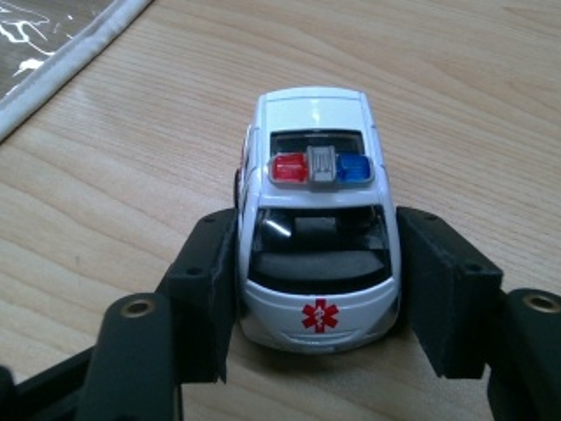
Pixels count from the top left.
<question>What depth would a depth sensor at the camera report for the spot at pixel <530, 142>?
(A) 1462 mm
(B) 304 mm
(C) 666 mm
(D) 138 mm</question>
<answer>(D) 138 mm</answer>
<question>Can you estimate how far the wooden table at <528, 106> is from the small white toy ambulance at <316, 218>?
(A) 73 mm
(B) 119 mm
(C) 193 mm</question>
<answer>(B) 119 mm</answer>
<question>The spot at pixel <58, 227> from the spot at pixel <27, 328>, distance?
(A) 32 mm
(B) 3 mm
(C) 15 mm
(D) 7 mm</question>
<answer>(A) 32 mm</answer>
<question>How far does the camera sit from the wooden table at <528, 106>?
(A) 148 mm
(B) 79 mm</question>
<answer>(A) 148 mm</answer>
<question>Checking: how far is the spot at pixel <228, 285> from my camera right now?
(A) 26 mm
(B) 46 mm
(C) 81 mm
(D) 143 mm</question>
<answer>(C) 81 mm</answer>
